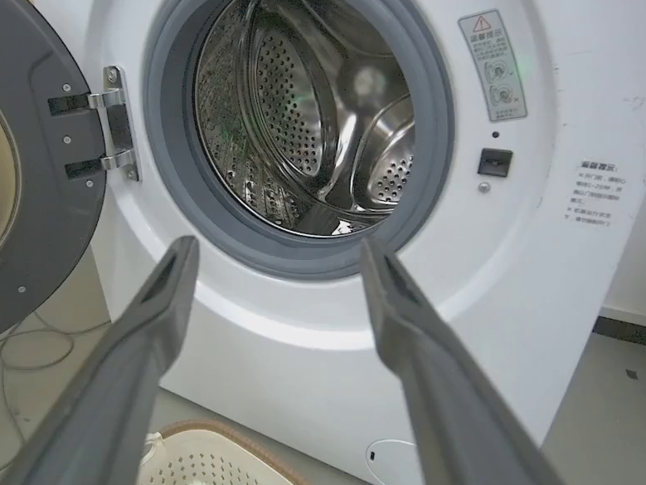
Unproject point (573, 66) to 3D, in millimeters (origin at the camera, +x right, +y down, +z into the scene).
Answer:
(163, -116, 279)

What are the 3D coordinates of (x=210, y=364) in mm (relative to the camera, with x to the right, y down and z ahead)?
(-165, 179, 589)

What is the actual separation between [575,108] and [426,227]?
0.15 meters

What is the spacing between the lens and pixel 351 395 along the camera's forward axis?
503 mm

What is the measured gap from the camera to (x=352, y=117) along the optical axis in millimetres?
748

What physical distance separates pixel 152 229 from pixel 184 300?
18.97 inches

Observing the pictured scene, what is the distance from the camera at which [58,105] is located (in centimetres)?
40.4

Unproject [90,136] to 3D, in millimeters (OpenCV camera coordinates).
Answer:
(-264, -121, 432)

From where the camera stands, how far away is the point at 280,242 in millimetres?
508

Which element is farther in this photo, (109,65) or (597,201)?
(109,65)

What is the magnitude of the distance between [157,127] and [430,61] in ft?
1.00

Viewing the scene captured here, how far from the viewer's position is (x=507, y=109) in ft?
1.05

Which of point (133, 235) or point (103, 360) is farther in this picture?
point (133, 235)

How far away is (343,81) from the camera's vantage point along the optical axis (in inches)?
28.63

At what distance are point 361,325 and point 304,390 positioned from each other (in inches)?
5.34

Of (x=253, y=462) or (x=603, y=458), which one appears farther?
(x=603, y=458)

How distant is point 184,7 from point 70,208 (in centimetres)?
26.2

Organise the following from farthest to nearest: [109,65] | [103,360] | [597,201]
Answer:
1. [109,65]
2. [597,201]
3. [103,360]

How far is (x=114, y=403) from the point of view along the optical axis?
0.214 feet

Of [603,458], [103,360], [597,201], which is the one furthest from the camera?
[603,458]

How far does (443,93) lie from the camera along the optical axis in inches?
13.02

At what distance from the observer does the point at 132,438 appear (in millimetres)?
66

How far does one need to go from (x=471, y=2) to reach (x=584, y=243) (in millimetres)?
197
